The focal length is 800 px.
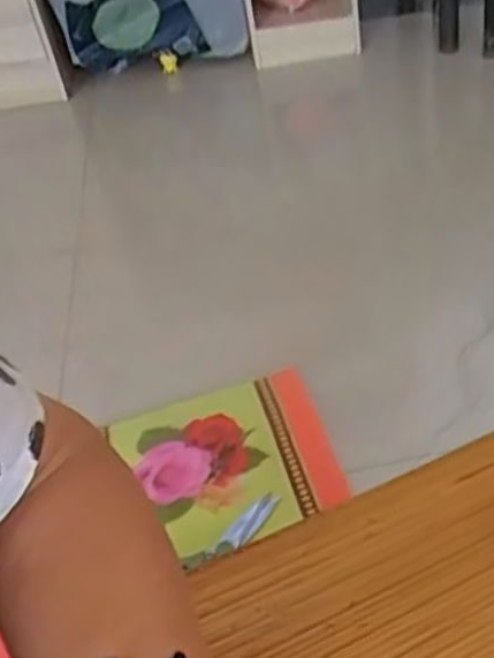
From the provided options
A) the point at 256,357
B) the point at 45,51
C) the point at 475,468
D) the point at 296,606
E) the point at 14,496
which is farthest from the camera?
the point at 256,357

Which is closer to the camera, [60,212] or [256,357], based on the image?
[60,212]

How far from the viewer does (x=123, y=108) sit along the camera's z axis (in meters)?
2.051

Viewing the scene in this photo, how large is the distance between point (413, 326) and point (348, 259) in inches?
11.48

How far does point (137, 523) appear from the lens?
36.3 cm

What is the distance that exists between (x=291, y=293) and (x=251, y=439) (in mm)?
1265

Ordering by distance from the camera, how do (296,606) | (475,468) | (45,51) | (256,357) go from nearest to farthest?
1. (296,606)
2. (475,468)
3. (45,51)
4. (256,357)

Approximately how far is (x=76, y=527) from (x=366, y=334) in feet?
6.673

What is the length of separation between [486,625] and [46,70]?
1.736m

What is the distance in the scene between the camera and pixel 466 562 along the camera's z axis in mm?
443

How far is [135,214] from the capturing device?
7.196 ft

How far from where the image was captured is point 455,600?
16.26 inches

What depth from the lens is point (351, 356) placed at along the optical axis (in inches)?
93.22

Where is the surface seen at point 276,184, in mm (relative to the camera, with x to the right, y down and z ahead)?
(84, -360, 2069)

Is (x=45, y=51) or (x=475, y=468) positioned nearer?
(x=475, y=468)

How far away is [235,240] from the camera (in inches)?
86.35

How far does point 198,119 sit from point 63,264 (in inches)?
18.74

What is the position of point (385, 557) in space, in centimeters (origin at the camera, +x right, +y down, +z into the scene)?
(8.4, 14.0, 47.0)

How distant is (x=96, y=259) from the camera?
2246 millimetres

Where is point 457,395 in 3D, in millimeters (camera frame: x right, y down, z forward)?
(611, 196, 2235)

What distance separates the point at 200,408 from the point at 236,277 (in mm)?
1211

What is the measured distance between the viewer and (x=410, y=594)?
16.91 inches
